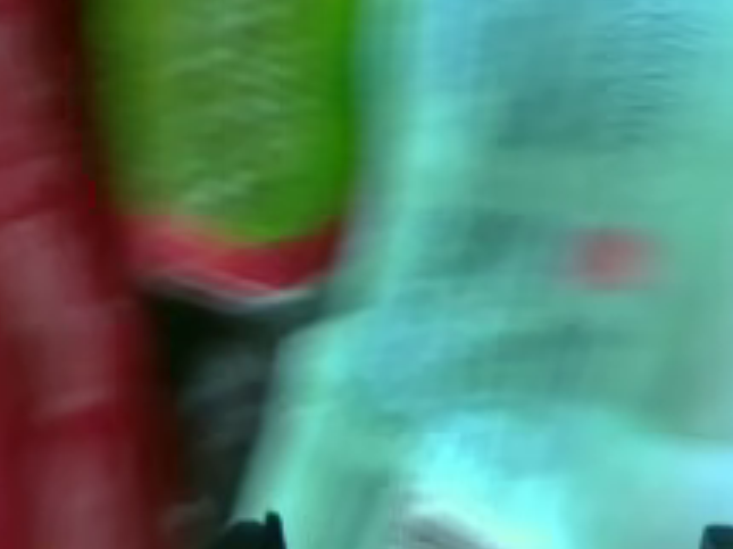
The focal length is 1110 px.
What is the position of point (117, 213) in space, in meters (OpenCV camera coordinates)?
(-0.029, -0.007, 0.133)

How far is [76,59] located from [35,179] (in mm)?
14

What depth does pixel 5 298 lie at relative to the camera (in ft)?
0.439

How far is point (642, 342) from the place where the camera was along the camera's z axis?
0.103m

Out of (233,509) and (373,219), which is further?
(233,509)

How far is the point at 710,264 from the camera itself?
0.096 m

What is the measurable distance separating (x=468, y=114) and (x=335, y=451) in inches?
1.84

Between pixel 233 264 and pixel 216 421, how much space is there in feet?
0.074

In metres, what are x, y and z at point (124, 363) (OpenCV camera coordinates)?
(-0.028, 0.010, 0.137)

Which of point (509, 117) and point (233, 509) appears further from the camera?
point (233, 509)

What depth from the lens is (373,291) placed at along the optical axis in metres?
0.118

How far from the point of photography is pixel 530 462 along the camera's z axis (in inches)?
4.62

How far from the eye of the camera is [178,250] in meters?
0.131

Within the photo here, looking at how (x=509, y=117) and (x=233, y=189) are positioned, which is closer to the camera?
(x=509, y=117)

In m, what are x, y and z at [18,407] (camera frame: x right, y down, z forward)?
(-0.040, 0.015, 0.136)

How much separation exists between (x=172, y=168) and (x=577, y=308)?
49mm

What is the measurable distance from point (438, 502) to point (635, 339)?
0.112ft

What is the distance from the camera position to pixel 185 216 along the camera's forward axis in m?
0.128

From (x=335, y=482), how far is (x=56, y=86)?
0.181 ft

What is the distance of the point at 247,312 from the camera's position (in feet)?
0.433

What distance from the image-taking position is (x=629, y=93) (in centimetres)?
9.2
